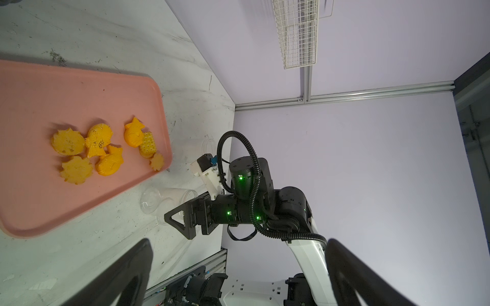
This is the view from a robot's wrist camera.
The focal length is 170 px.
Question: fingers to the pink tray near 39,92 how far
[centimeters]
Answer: 35.6 centimetres.

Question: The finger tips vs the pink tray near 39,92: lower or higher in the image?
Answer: Lower.

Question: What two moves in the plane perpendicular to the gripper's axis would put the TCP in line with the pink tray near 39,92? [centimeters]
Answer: 29.3 centimetres left and 4.7 centimetres up.

